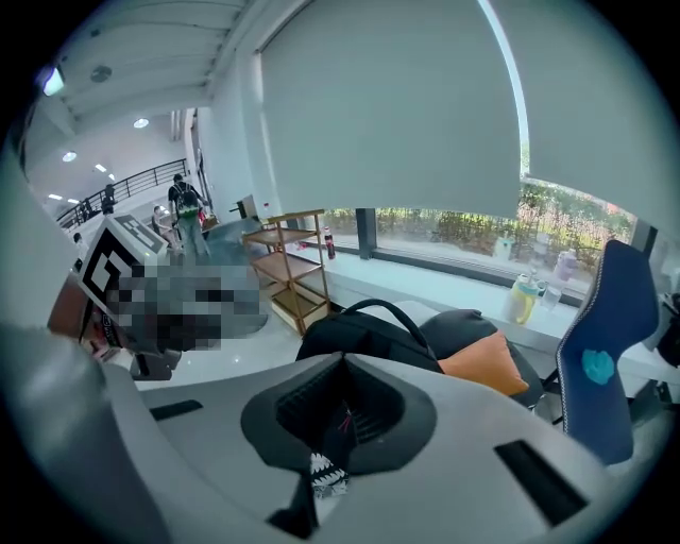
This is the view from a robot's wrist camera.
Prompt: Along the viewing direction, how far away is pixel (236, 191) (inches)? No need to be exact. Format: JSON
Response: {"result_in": 68}

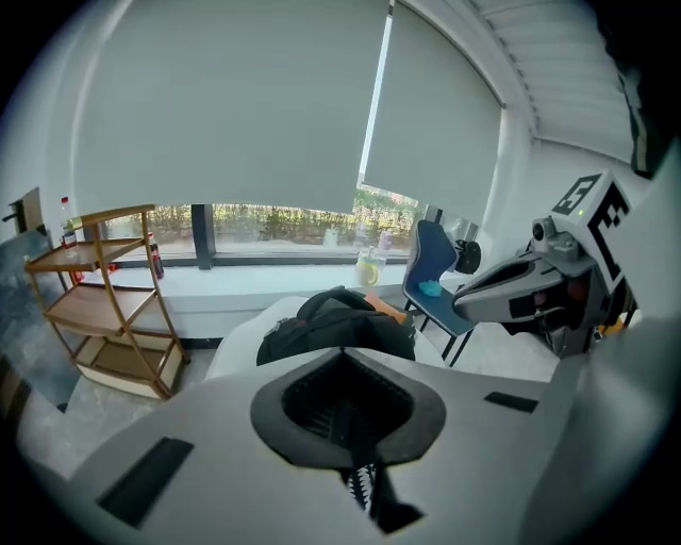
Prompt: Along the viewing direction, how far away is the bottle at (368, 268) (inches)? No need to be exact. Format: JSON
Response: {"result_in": 38}

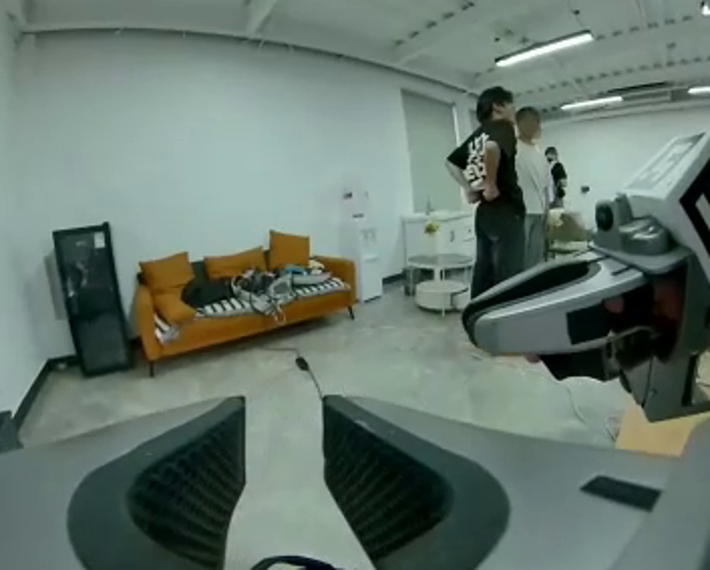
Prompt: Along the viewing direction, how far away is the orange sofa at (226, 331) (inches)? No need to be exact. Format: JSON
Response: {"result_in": 86}

